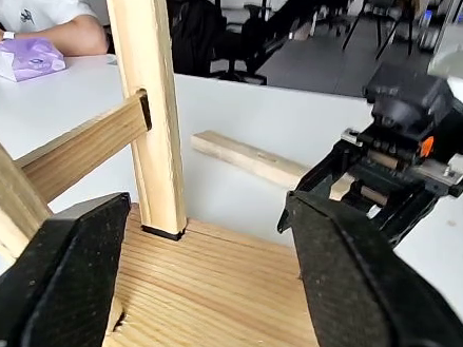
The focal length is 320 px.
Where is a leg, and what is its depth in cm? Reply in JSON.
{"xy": [138, 11], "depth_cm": 19.3}
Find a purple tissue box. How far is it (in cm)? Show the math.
Position in the image: (27, 58)
Endpoints: (23, 39), (31, 77)
Apparent size = √((31 − 23)² + (77 − 39)²) = 39 px
True size ≈ 8.0 cm
Depth = focal length × true size / apparent size = 320 × 8.0 / 39 = 65.6 cm
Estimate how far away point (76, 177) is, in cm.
17.3
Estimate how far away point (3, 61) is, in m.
0.665
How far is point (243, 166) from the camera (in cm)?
37.9
